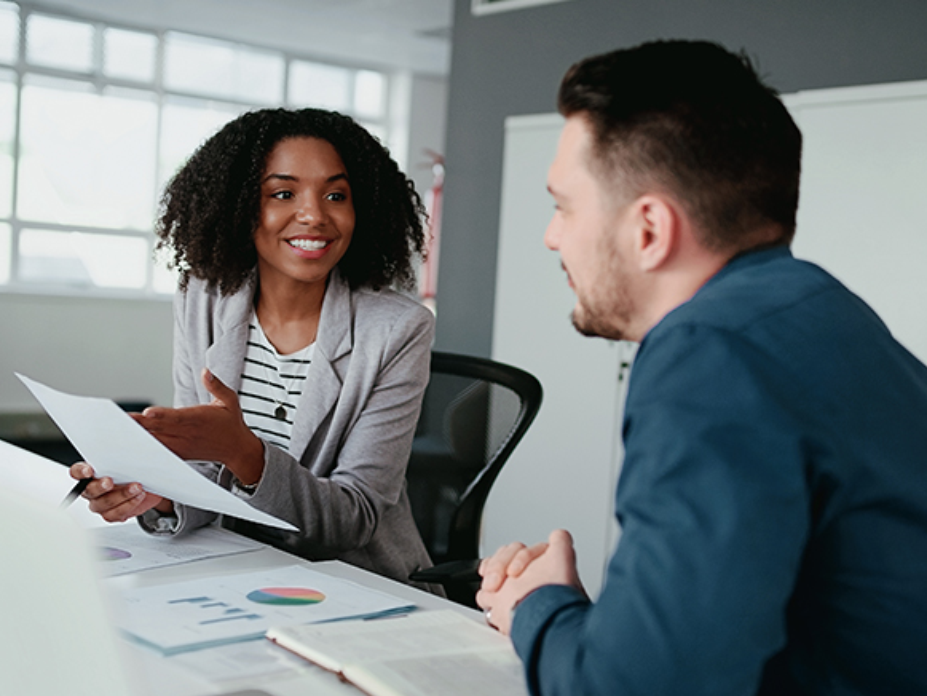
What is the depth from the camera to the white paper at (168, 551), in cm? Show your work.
Edge pixels: (103, 575), (265, 545)
Actual size across the view: about 24.2 cm
Size in pixels = sqrt((265 - 103)^2 + (575 - 545)^2) = 165 px
Focal length: about 1080 px
Distance from the camera = focal length * actual size / size in pixels = 1080 * 24.2 / 165 = 158.4 cm
